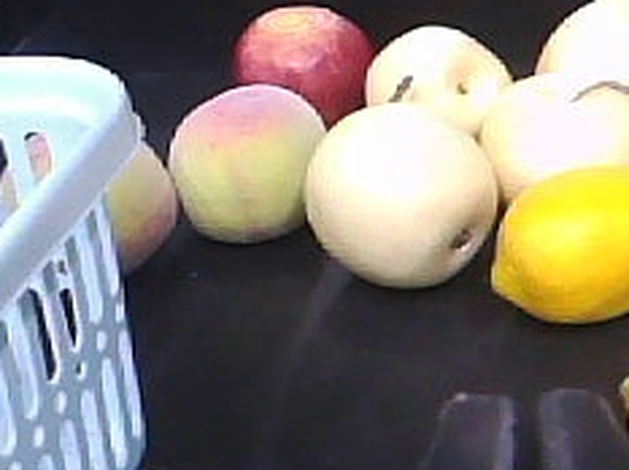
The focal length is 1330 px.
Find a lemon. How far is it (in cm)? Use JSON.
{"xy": [595, 236], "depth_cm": 54.8}
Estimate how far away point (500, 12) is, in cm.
80.8
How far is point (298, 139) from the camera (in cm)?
64.7
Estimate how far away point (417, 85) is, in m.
0.657
